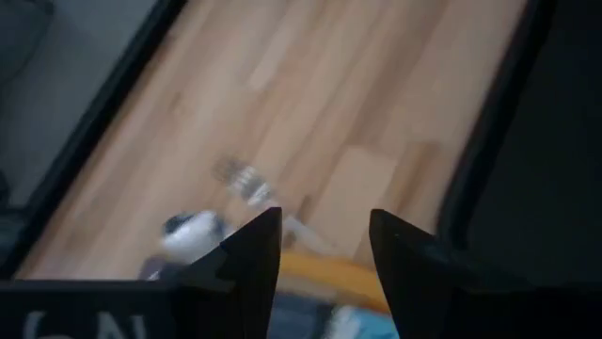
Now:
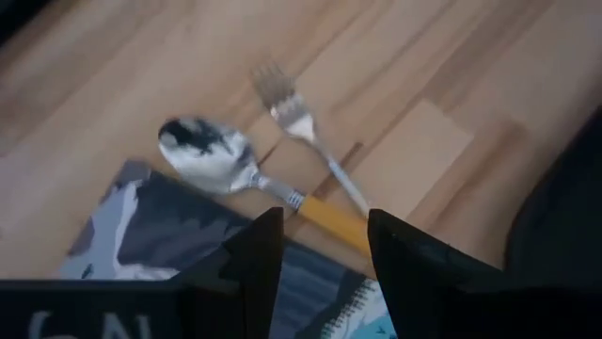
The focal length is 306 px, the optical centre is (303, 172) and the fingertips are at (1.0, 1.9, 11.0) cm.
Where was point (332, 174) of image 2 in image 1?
[289, 231]
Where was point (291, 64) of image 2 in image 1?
[243, 150]
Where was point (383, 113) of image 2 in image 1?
[320, 166]
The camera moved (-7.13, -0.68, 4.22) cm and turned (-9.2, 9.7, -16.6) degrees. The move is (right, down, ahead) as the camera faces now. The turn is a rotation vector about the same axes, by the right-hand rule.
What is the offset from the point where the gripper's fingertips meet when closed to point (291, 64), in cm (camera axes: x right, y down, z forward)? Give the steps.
Same point in image 1: (243, 150)
Lens distortion: small
Corrected for the turn = (243, 150) rotated by (9.2, -9.7, 16.6) degrees = (202, 72)
Parallax in x = 202 - 291 = -89 px
Pixels from centre = 202 - 303 = -101 px
Depth = (focal length * move right - pixels from centre * move ahead) / parallax = (306 * (-7.13) - (-101) * 4.22) / (-89) = (-2181.78 - (-426.22)) / (-89) = -1755.56 / (-89) = 19.7 cm
Right of the camera = (x - centre x) * depth / focal length = (291 - 303) * 19.7 / 306 = -0.8 cm
Down from the camera = (y - centre y) * depth / focal length = (64 - 172) * 19.7 / 306 = -7.0 cm
From the fingertips = (right, down, depth) - fingertips = (-0.8, -7.0, 19.7) - (1.0, 1.9, 11.0) = (-1.8, -8.9, 8.7) cm
Between the fingers? no
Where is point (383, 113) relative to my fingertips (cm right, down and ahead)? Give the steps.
Same point in image 1: (320, 166)
Lens distortion: small
Corrected for the turn = (320, 166) rotated by (9.2, -9.7, 16.6) degrees = (277, 114)
Parallax in x = 277 - 383 = -106 px
Pixels from centre = 277 - 303 = -26 px
Depth = (focal length * move right - pixels from centre * move ahead) / parallax = (306 * (-7.13) - (-26) * 4.22) / (-106) = (-2181.78 - (-109.72)) / (-106) = -2072.06 / (-106) = 19.5 cm
Right of the camera = (x - centre x) * depth / focal length = (383 - 303) * 19.5 / 306 = 5.1 cm
Down from the camera = (y - centre y) * depth / focal length = (113 - 172) * 19.5 / 306 = -3.8 cm
From the fingertips = (right, down, depth) - fingertips = (5.1, -3.8, 19.5) - (1.0, 1.9, 11.0) = (4.1, -5.7, 8.5) cm
Between the fingers? no
